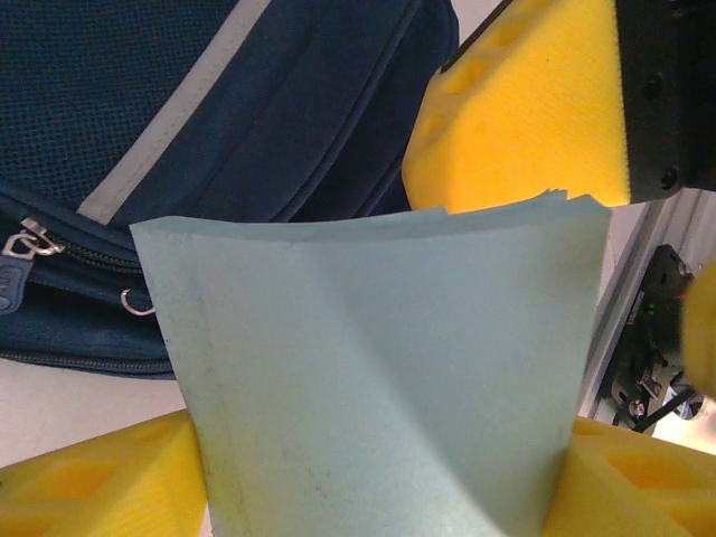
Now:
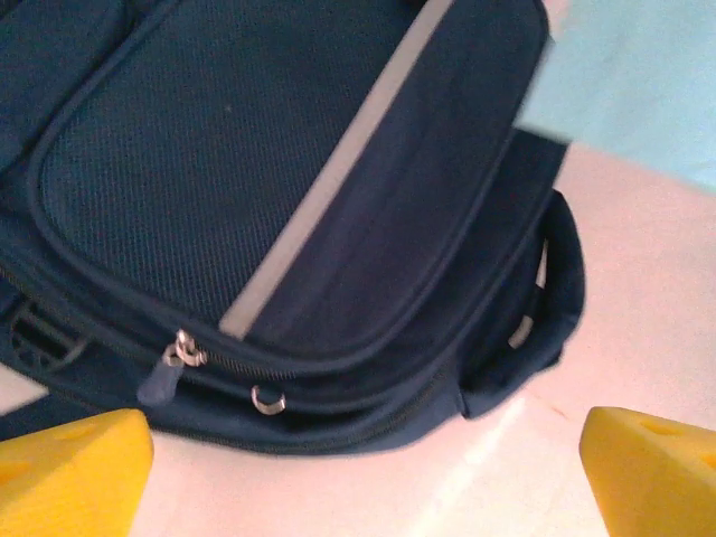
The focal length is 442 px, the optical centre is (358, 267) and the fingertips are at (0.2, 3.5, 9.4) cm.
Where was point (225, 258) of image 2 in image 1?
[85, 141]
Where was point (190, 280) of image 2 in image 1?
[41, 161]
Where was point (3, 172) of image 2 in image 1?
out of view
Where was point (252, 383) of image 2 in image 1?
[120, 285]
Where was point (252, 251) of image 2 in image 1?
[118, 135]
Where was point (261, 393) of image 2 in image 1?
[131, 297]
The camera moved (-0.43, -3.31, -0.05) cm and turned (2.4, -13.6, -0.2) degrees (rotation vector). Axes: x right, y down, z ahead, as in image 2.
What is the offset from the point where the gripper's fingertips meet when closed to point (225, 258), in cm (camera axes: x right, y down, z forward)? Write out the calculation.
Match in image 1: (85, 141)
Lens distortion: small
Corrected for the turn = (85, 141) rotated by (-2.4, 13.6, 0.2) degrees = (216, 172)
Disparity in y = 172 - 258 = -86 px
Pixels from centre = 172 - 267 = -95 px
Depth = (focal length * move down - pixels from centre * move ahead) / disparity = (442 * (-3.31) - (-95) * (-0.05)) / (-86) = (-1463.02 - 4.75) / (-86) = -1467.77 / (-86) = 17.1 cm
Right of the camera = (x - centre x) * depth / focal length = (225 - 358) * 17.1 / 442 = -5.1 cm
Down from the camera = (y - centre y) * depth / focal length = (258 - 267) * 17.1 / 442 = -0.3 cm
Offset = (right, down, depth) - fingertips = (-5.1, -0.3, 17.1) - (0.2, 3.5, 9.4) = (-5.3, -3.8, 7.7) cm
Between the fingers? no
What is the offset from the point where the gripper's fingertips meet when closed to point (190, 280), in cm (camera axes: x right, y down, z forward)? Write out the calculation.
Match in image 1: (41, 161)
Lens distortion: small
Corrected for the turn = (41, 161) rotated by (-2.4, 13.6, 0.2) degrees = (181, 191)
Disparity in y = 191 - 280 = -89 px
Pixels from centre = 191 - 267 = -76 px
Depth = (focal length * move down - pixels from centre * move ahead) / disparity = (442 * (-3.31) - (-76) * (-0.05)) / (-89) = (-1463.02 - 3.8) / (-89) = -1466.82 / (-89) = 16.5 cm
Right of the camera = (x - centre x) * depth / focal length = (190 - 358) * 16.5 / 442 = -6.3 cm
Down from the camera = (y - centre y) * depth / focal length = (280 - 267) * 16.5 / 442 = 0.5 cm
Offset = (right, down, depth) - fingertips = (-6.3, 0.5, 16.5) - (0.2, 3.5, 9.4) = (-6.5, -3.0, 7.1) cm
Between the fingers? no
